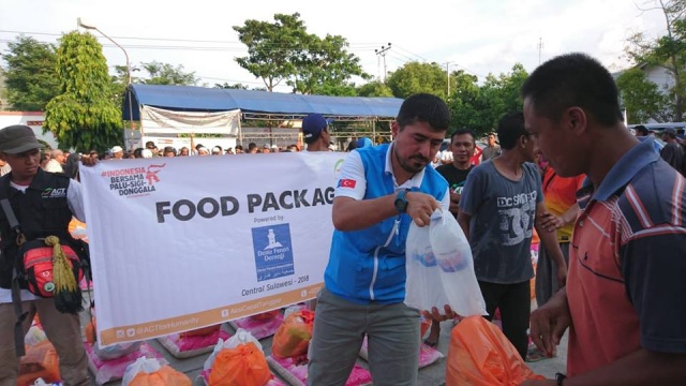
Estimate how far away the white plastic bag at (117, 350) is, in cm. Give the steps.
Opposite edges: (93, 350), (139, 348)
Real size ~ 37.6 cm
Size in pixels = sqrt((139 - 93)**2 + (350 - 348)**2) = 46 px
Focal length ~ 450 px
Depth = focal length * real size / size in pixels = 450 * 37.6 / 46 = 367.8 cm
